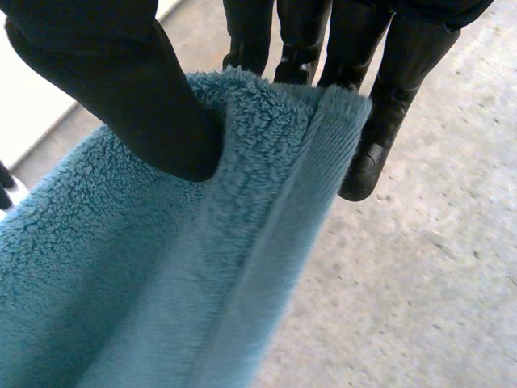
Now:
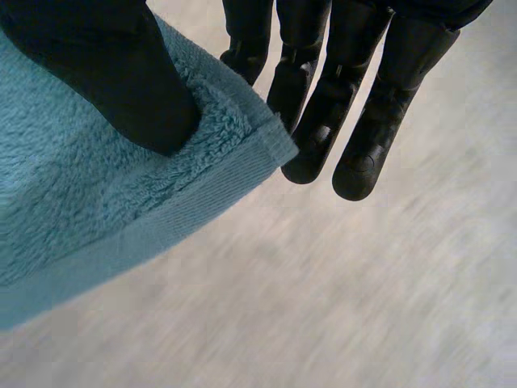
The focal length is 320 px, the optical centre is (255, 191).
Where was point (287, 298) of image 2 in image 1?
[458, 285]
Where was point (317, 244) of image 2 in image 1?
[490, 235]
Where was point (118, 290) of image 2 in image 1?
[306, 268]
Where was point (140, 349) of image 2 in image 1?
[327, 315]
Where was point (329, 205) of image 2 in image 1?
[503, 196]
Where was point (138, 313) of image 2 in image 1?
[323, 287]
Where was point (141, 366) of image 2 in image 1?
[328, 328]
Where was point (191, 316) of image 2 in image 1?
[367, 293]
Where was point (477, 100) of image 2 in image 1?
out of view
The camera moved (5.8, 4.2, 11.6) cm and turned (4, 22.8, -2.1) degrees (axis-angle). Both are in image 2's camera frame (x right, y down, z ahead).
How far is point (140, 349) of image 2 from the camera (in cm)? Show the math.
In image 1: (327, 315)
Lens distortion: small
Corrected for the turn = (327, 315) rotated by (-4, -22.8, 2.1) degrees = (193, 341)
Disparity in x = 193 − 140 = 53 px
Pixels from centre = 193 − 255 = -62 px
Depth = (focal length × move right − pixels from centre × move ahead) ÷ disparity = (320 × 5.8 − (-62) × 11.6) ÷ 53 = (1856 − (-719.2)) ÷ 53 = 2575.2 ÷ 53 = 48.6 cm
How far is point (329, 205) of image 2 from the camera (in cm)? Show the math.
In image 1: (503, 196)
Lens distortion: small
Corrected for the turn = (503, 196) rotated by (-4, -22.8, 2.1) degrees = (340, 221)
Disparity in y = 221 − 205 = 16 px
Pixels from centre = 221 − 191 = 30 px
Depth = (focal length × move down − pixels from centre × move ahead) ÷ disparity = (320 × 4.2 − 30 × 11.6) ÷ 16 = (1344 − 348) ÷ 16 = 996 ÷ 16 = 62.2 cm
